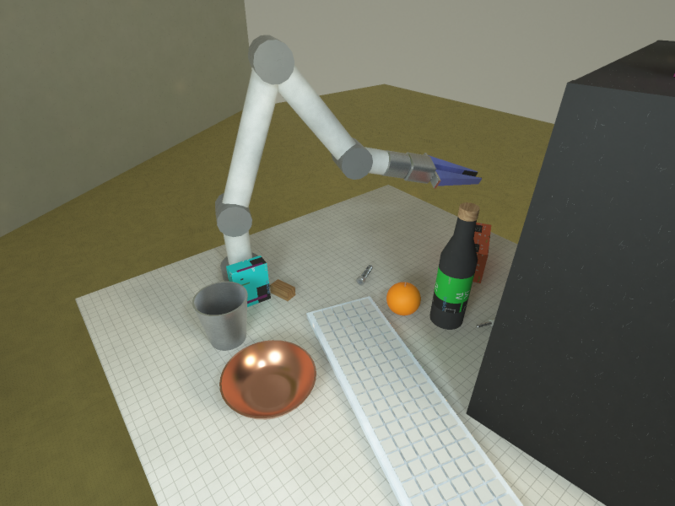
<question>Q: distance between the keyboard at (405, 413) and the block at (283, 290)?
A: 0.33 m B: 0.18 m C: 0.61 m</question>
<answer>A</answer>
<question>How much is the distance from the bowl at (267, 379) to the surface at (631, 464)?
A: 0.27 m B: 0.47 m</question>
<answer>B</answer>
<question>Need to know how much deeper the block at (283, 290) is than the keyboard at (405, 413).
A: 0.22 m B: 0.31 m C: 0.46 m D: 0.67 m</question>
<answer>A</answer>
<question>Of the surface at (75, 284) and the surface at (205, 296), which one is farther from the camera?
A: the surface at (75, 284) B: the surface at (205, 296)</question>
<answer>A</answer>
<question>depth from camera for the bottle at (456, 271)
A: 0.65 m B: 0.09 m C: 0.34 m D: 0.17 m</question>
<answer>A</answer>
<question>Can you estimate how far the surface at (427, 272) is from the bottle at (456, 271)?
A: 0.46 m B: 0.10 m C: 0.21 m D: 0.04 m</question>
<answer>C</answer>
